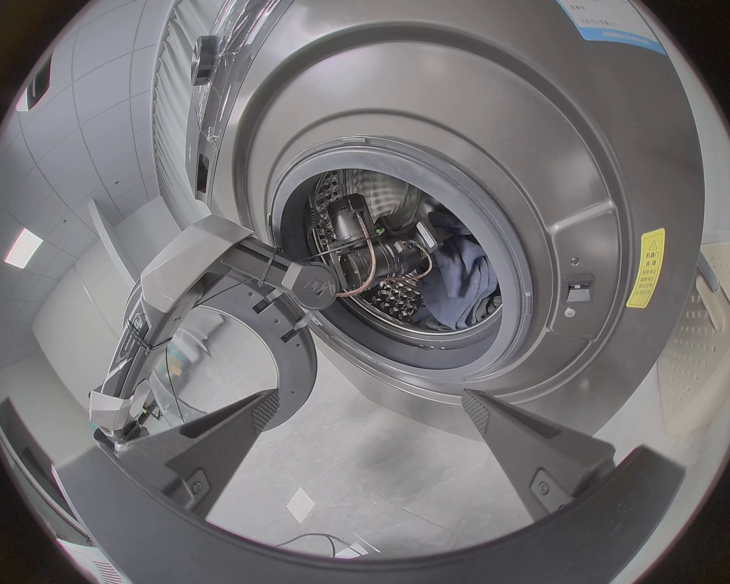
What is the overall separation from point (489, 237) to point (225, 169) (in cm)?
30.7

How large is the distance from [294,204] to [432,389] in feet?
1.120

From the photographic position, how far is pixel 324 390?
0.799m

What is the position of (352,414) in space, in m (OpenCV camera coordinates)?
(-0.048, 0.435, 0.629)

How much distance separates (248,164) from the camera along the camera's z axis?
18.5 centimetres

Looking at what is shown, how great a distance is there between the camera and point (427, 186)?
0.358ft

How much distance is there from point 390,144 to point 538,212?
96mm

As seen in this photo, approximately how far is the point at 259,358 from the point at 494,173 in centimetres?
43.1

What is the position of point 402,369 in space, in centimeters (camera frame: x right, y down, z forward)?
(6.1, 13.0, 31.6)

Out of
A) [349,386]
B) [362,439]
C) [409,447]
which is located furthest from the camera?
[349,386]

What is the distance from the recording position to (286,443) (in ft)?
2.081

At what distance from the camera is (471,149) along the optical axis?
3.36 inches

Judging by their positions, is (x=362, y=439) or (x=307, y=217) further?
(x=362, y=439)

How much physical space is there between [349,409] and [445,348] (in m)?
0.529

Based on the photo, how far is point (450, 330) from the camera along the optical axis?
0.307m

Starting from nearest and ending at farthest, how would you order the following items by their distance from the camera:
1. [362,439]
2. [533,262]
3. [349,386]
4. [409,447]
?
[533,262]
[409,447]
[362,439]
[349,386]

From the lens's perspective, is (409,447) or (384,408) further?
(384,408)

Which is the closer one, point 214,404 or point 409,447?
point 214,404

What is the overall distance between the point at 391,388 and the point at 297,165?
430 mm

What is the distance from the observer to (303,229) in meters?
0.281

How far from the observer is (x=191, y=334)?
0.297 meters

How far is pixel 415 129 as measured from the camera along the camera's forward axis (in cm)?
9.4

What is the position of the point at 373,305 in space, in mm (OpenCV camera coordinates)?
(17, 29, 417)
